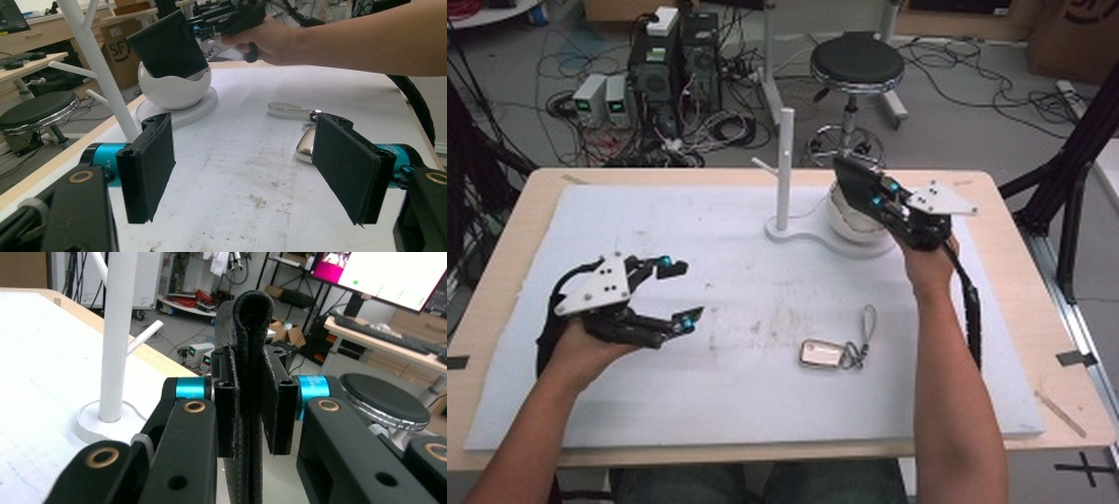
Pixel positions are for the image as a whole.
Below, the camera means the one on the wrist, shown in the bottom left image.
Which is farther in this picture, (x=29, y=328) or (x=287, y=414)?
(x=29, y=328)

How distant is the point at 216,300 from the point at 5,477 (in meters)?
3.005

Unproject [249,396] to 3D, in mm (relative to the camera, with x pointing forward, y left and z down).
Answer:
(103, -10, 8)

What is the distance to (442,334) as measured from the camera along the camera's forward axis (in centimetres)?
174.7

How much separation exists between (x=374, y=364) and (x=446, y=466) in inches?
77.51

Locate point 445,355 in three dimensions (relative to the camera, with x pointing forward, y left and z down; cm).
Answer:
(112.2, -99.0, -10.0)

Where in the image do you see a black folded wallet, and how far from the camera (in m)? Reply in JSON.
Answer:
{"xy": [251, 360], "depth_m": 0.100}

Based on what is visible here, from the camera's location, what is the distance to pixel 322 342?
2.501m

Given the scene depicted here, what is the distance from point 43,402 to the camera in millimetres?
261

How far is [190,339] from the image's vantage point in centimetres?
227.1

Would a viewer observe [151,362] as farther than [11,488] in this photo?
Yes

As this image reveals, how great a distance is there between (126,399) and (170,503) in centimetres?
27.8

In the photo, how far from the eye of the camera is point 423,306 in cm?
125.3

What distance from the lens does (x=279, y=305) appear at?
117.74 inches

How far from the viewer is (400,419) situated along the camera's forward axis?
0.786 m

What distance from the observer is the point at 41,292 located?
1.908 feet

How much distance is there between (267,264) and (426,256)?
2.006 m

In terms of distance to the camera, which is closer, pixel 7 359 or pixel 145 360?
pixel 7 359
